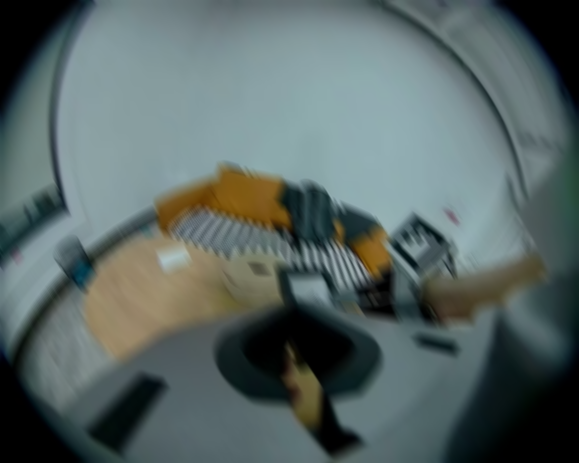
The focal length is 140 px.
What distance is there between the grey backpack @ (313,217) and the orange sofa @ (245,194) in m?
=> About 0.524 m
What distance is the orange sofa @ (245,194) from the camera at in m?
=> About 0.943 m
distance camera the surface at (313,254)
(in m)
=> About 0.890 m
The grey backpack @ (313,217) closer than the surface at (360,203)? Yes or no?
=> Yes
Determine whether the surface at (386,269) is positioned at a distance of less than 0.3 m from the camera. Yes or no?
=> Yes
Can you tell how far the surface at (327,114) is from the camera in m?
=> About 0.836 m
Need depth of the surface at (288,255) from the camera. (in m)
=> About 0.813 m
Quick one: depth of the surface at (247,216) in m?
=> About 0.941 m
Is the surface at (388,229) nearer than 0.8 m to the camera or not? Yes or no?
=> No
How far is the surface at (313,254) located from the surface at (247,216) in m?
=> About 0.530 m
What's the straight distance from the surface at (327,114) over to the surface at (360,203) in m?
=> About 0.805 m
